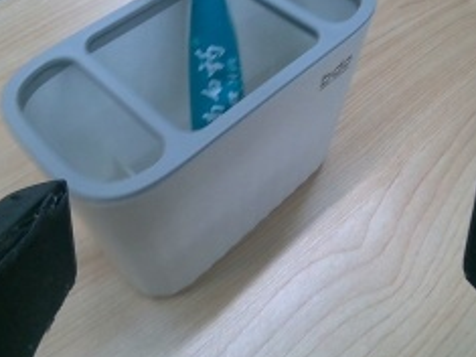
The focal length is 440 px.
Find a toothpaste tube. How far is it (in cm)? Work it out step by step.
Position in the image: (215, 61)
Edges: (189, 29), (232, 28)
Size in the image = sqrt((232 - 189)^2 + (29 - 28)^2) = 43 px
True size: about 1.7 cm
Distance = focal length * true size / size in the image = 440 * 1.7 / 43 = 17.4 cm
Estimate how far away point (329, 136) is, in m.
0.236
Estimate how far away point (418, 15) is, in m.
0.346
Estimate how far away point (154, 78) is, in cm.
21.1
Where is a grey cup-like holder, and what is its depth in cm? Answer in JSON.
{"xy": [177, 187], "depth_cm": 14.7}
